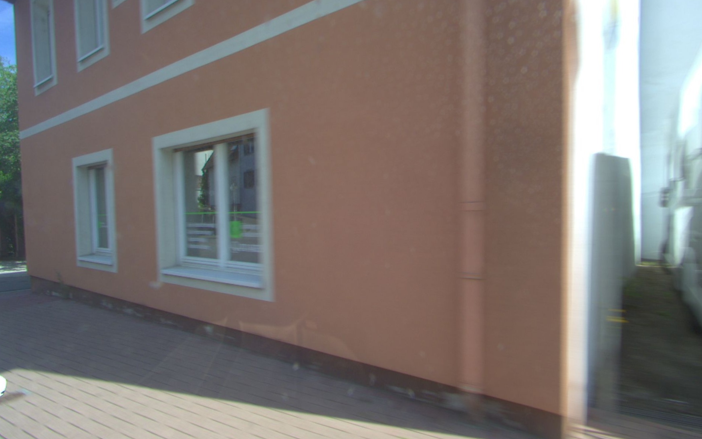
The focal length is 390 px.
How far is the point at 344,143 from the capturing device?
3096 mm

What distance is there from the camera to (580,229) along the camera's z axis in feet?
19.6

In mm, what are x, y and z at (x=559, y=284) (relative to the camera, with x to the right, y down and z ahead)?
(2607, 783, 4867)

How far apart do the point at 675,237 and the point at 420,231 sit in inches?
68.8

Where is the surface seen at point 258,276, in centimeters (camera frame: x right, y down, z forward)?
(-88, 53, 377)

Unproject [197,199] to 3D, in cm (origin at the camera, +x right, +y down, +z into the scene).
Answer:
(-187, -24, 482)

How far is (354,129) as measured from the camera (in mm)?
3028

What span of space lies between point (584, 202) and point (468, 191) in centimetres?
475

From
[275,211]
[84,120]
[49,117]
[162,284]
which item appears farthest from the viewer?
[49,117]

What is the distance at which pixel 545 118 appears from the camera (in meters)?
4.26

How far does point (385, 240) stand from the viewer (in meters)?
2.80

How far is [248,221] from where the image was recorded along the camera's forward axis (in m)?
3.83

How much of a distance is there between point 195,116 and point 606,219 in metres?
8.28

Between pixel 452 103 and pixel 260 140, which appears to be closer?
pixel 452 103

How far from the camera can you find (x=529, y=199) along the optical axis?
376 centimetres

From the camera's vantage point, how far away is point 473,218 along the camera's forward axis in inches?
102

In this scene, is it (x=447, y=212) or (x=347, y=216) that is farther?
(x=347, y=216)

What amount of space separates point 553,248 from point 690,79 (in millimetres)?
2300

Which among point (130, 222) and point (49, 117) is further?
point (49, 117)

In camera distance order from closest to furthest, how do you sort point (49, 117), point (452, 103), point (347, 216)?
point (452, 103), point (347, 216), point (49, 117)

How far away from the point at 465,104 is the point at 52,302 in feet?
24.3

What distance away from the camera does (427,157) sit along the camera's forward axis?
2.67 m

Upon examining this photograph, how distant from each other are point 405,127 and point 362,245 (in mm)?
904
